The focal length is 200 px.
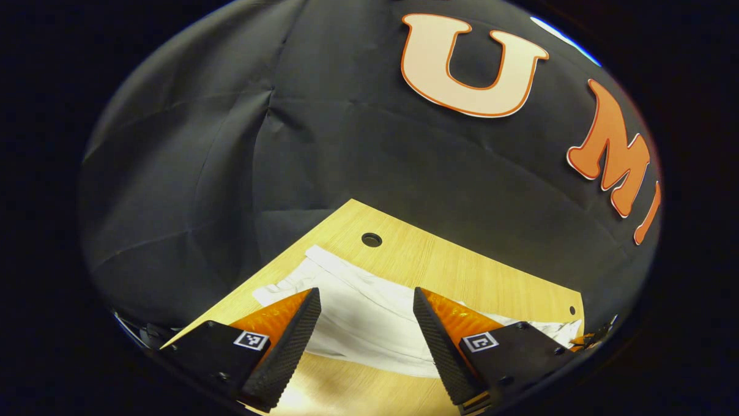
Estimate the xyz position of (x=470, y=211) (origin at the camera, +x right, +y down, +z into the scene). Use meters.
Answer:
(0.176, 0.008, 0.308)

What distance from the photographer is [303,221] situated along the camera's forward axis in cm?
46.5

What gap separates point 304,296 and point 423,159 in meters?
0.269

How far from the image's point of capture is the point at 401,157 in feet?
1.014

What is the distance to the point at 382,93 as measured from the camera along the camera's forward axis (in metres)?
0.251

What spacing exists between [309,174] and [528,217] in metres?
0.431

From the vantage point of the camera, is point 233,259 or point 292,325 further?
point 233,259

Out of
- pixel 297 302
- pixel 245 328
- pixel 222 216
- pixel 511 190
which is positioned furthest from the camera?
pixel 222 216

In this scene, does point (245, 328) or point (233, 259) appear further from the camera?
point (233, 259)

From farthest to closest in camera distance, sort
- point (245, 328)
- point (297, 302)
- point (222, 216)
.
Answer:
1. point (222, 216)
2. point (297, 302)
3. point (245, 328)

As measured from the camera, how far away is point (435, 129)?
0.254 meters

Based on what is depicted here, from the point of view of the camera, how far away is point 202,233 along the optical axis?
1.201ft

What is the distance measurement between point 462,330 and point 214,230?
0.553 metres

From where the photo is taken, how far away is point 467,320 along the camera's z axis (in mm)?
84

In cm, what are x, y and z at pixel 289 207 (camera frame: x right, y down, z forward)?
(-19.0, -0.3, 43.9)

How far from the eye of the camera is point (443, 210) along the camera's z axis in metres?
0.334

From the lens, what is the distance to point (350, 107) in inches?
11.28

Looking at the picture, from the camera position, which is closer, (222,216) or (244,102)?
(244,102)

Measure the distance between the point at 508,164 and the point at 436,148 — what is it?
11.5 cm

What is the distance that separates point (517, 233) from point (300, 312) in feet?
1.189

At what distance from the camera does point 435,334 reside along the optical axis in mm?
81

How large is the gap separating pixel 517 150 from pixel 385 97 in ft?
0.699

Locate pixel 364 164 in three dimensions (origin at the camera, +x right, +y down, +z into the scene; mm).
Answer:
(-8, -90, 347)
